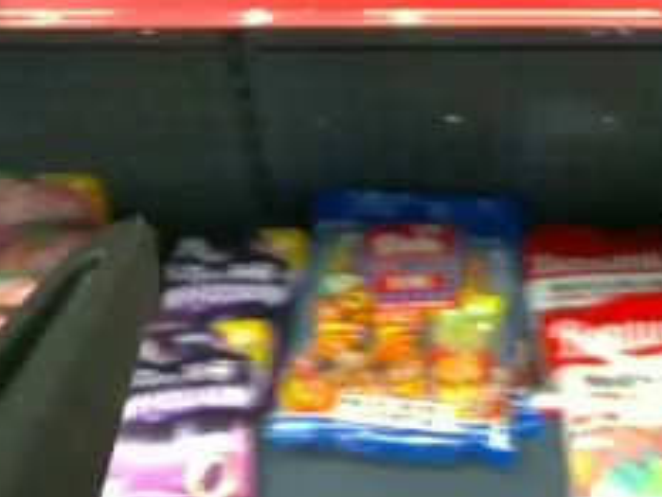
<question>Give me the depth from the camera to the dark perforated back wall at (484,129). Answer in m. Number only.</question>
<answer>0.725</answer>
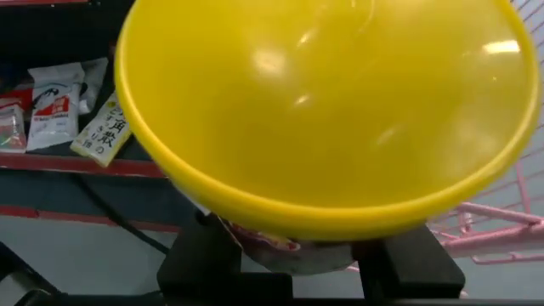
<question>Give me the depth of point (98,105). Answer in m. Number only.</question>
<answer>0.722</answer>
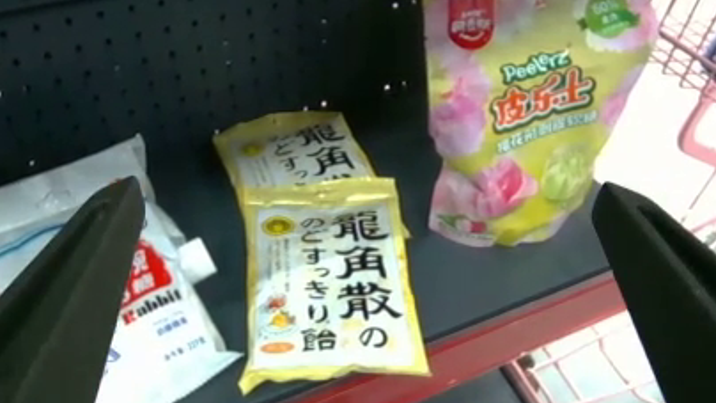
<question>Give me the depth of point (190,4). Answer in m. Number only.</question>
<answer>0.495</answer>
